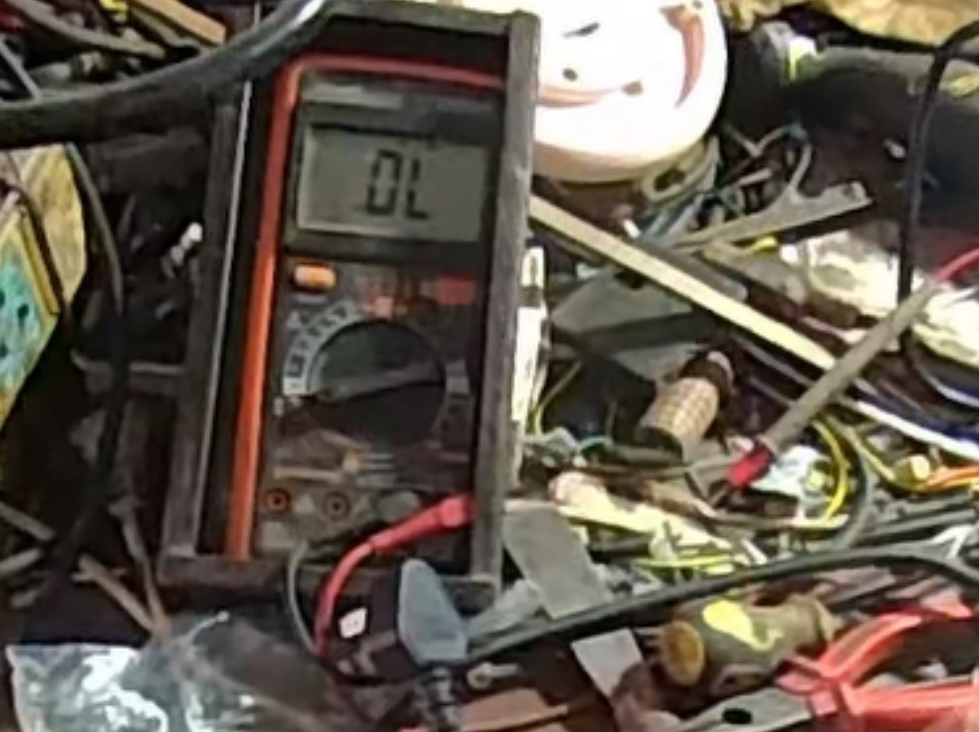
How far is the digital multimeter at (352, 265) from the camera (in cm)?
51.6
